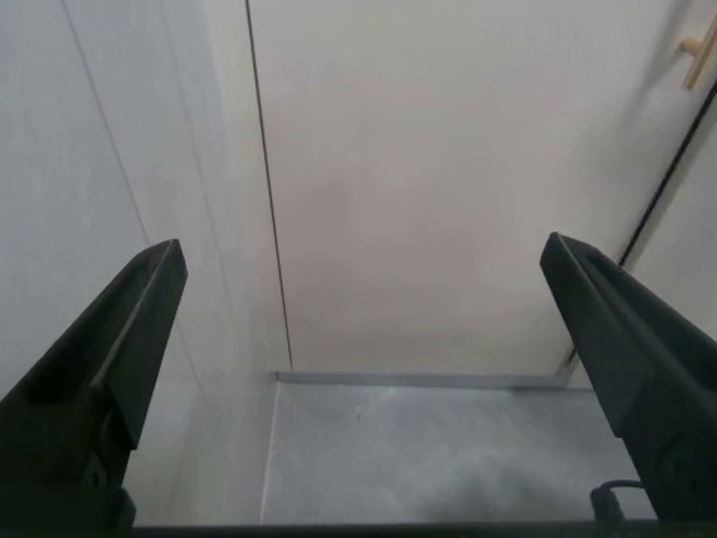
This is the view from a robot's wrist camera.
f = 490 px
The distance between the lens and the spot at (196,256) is thirty-six centimetres.
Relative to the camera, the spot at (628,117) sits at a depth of forty-five centimetres.
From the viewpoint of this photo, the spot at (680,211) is fifty-three centimetres away.
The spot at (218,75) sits forty centimetres from the camera.
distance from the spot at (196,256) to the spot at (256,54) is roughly seventeen centimetres
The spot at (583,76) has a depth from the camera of forty-two centimetres.
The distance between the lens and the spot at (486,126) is forty-five centimetres.
